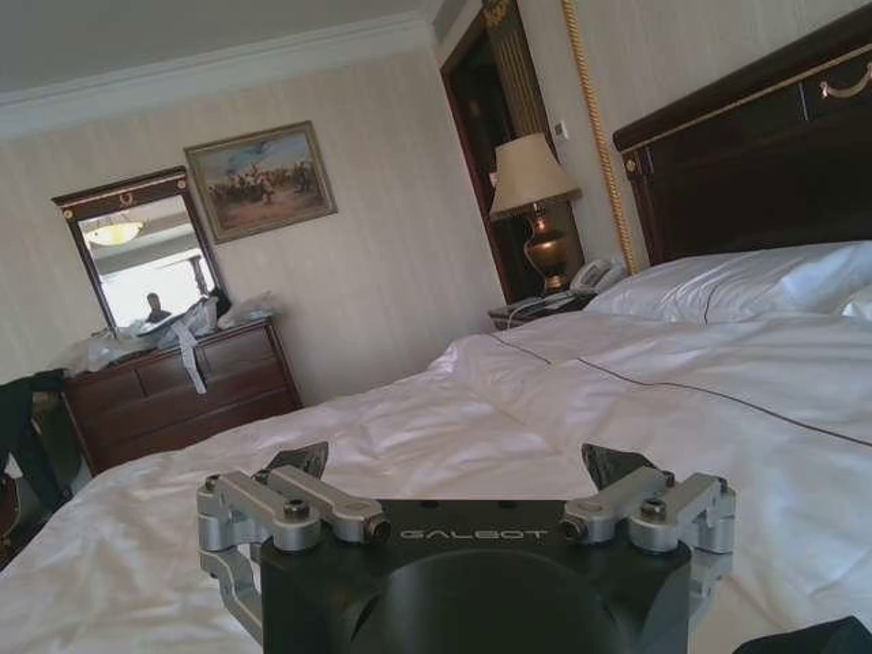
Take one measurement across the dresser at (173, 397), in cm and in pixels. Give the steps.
True size ≈ 116.0 cm
Endpoints: (75, 429), (285, 361)
Apparent size = √((285 - 75)² + (429 - 361)²) = 221 px
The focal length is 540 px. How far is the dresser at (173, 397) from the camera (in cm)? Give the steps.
Depth = focal length × true size / apparent size = 540 × 116.0 / 221 = 283.4 cm
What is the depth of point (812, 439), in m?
0.551
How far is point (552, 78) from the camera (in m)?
2.480
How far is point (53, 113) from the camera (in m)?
3.140
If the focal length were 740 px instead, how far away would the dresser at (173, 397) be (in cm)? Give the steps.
Depth = focal length × true size / apparent size = 740 × 116.0 / 221 = 388.4 cm
